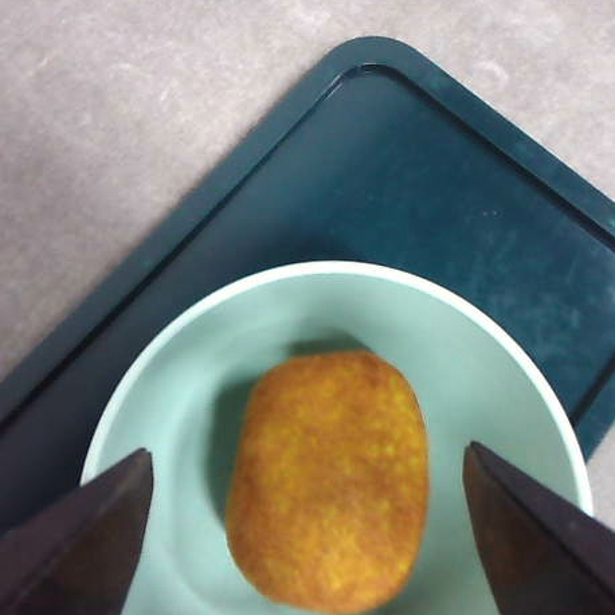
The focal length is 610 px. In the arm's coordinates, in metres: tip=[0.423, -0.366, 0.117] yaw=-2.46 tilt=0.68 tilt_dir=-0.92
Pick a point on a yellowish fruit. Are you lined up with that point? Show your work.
Yellowish fruit: at (328, 481)
Going straight down, the gripper lands at: (311, 474)
Offset right in the image ≈ 0.004 m
Offset up in the image ≈ -0.002 m
Image right, in the arm's axes = (cos(yaw), sin(yaw)) = (cos(-2.46), sin(-2.46)) = (-0.777, -0.630)
Image up, in the arm's axes = (-sin(yaw), cos(yaw)) = (0.630, -0.777)
Move = offset right × image right + offset up × image up = 0.004 × (-0.777, -0.630) + (-0.002) × (0.630, -0.777) = (-0.004, -0.001) m
New position = tip + move = (0.423, -0.366) + (-0.004, -0.001) = (0.419, -0.367) m
Length of the move = √((-0.004)² + (-0.001)²) = 0.004 m
Lined up (within 0.02 m)? 0.004 < 0.02, so yes
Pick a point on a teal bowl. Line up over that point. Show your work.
Teal bowl: at (141, 398)
Going straight down, the gripper lands at: (311, 474)
Offset right in the image ≈ -0.043 m
Offset up in the image ≈ 0.018 m
Image right, in the arm's axes = (cos(yaw), sin(yaw)) = (cos(-2.46), sin(-2.46)) = (-0.777, -0.630)
Image up, in the arm's axes = (-sin(yaw), cos(yaw)) = (0.630, -0.777)
Move = offset right × image right + offset up × image up = -0.043 × (-0.777, -0.630) + 0.018 × (0.630, -0.777) = (0.045, 0.013) m
New position = tip + move = (0.423, -0.366) + (0.045, 0.013) = (0.468, -0.353) m
Length of the move = √(0.045² + 0.013²) = 0.047 m
Lined up already (within 0.02 m)? 0.047 ≥ 0.02, so no
